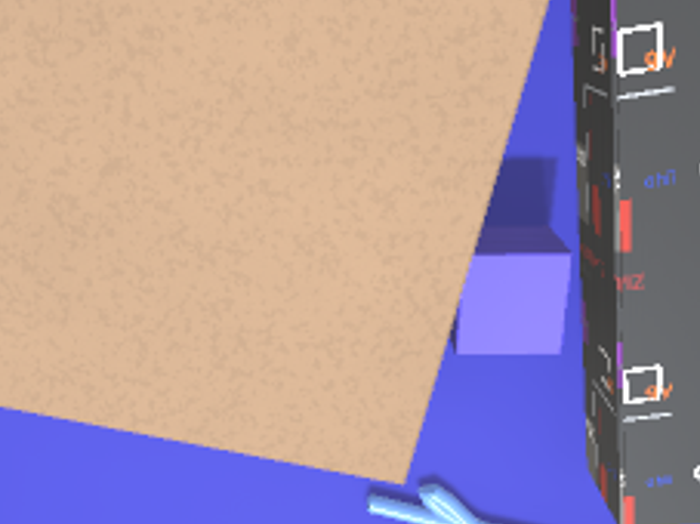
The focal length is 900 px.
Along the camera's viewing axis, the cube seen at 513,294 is 23.5 cm out.
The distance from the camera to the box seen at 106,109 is 19.5 cm.
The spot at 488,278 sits 23.4 cm from the camera.
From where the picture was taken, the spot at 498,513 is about 28.6 cm away.
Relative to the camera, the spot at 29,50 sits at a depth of 19.1 cm.
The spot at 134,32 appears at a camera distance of 19.1 cm.
